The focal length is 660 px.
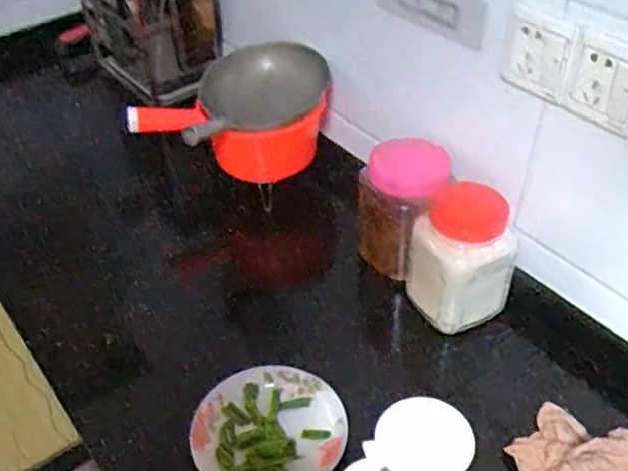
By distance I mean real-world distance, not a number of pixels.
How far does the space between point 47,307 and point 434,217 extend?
0.760m

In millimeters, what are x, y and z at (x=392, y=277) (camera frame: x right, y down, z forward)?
(114, 62, 955)

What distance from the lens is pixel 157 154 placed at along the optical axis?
43.53 inches

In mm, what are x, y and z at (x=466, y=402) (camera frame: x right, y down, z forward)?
(209, 229, 887)

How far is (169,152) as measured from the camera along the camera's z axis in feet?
3.546

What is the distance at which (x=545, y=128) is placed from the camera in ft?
2.522

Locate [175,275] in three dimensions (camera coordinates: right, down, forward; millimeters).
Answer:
(-262, 78, 1250)

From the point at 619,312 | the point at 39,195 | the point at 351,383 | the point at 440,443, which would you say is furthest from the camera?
the point at 39,195

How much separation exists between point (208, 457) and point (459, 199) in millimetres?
436

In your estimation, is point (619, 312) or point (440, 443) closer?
point (440, 443)

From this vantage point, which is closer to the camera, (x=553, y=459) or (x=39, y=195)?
(x=553, y=459)

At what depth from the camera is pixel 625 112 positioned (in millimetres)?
670

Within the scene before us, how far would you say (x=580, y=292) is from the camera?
833 millimetres

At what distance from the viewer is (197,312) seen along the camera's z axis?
4.141 ft

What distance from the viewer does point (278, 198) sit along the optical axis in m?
1.148

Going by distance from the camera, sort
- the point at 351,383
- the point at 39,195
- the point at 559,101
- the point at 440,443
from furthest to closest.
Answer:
the point at 39,195
the point at 351,383
the point at 559,101
the point at 440,443

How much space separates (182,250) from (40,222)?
0.859ft

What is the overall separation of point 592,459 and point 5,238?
1001mm

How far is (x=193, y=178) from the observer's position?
3.696 feet

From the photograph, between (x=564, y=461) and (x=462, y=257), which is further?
(x=462, y=257)

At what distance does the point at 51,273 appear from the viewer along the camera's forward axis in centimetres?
120.4

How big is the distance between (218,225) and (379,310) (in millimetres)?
360

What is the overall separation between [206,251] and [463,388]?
22.37 inches
